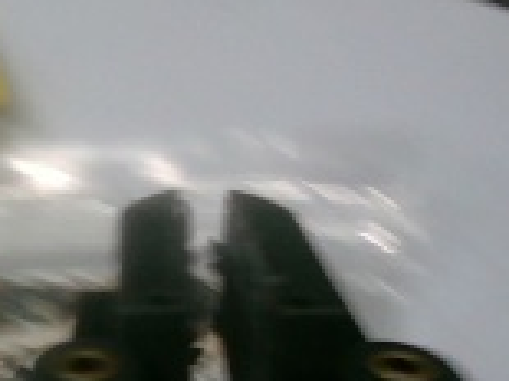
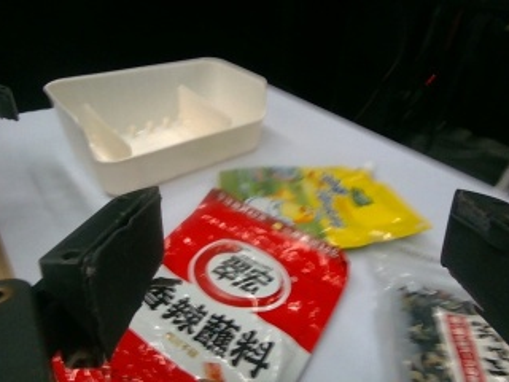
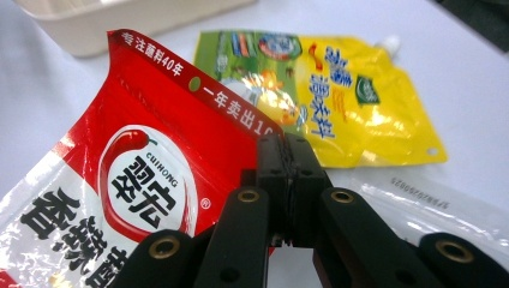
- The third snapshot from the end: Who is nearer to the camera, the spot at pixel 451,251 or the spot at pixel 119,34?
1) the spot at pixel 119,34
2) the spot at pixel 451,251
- 2) the spot at pixel 451,251
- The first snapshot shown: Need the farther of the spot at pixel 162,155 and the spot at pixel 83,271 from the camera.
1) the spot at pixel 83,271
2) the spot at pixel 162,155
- 2) the spot at pixel 162,155
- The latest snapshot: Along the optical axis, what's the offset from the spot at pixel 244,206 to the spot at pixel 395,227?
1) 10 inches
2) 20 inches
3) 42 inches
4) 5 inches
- 4) 5 inches
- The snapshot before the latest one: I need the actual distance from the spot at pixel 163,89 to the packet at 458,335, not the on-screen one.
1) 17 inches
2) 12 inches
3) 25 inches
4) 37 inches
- 1) 17 inches
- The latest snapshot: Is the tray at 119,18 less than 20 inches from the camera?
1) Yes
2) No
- 1) Yes
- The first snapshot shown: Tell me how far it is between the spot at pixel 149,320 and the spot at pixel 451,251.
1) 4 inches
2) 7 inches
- 2) 7 inches
